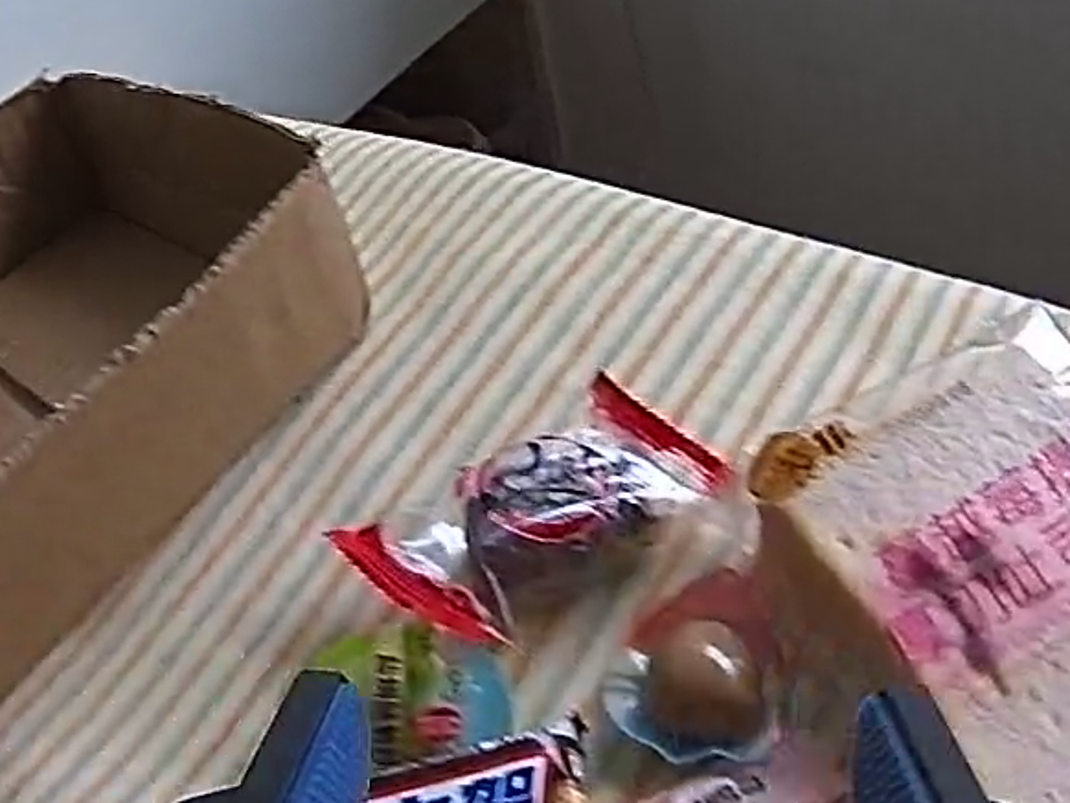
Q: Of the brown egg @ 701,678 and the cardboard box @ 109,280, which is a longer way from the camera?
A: the cardboard box
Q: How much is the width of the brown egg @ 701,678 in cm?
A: 2.6 cm
